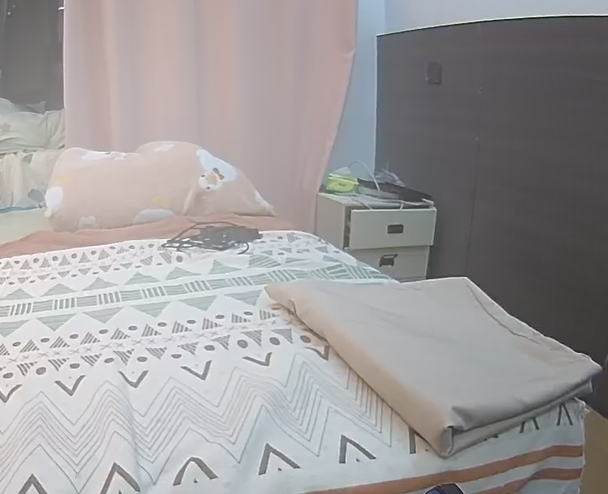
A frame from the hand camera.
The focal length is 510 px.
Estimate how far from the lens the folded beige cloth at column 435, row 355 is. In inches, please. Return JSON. {"estimate_in": 25.7}
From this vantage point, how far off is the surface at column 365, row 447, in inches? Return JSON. {"estimate_in": 20.8}
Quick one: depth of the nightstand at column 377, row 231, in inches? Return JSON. {"estimate_in": 80.4}
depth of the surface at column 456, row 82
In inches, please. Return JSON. {"estimate_in": 78.0}
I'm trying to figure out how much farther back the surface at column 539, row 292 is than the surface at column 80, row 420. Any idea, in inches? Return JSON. {"estimate_in": 45.9}
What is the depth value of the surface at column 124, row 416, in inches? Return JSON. {"estimate_in": 21.5}
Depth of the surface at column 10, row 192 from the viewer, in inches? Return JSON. {"estimate_in": 69.0}
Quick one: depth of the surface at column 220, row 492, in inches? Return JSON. {"estimate_in": 17.3}
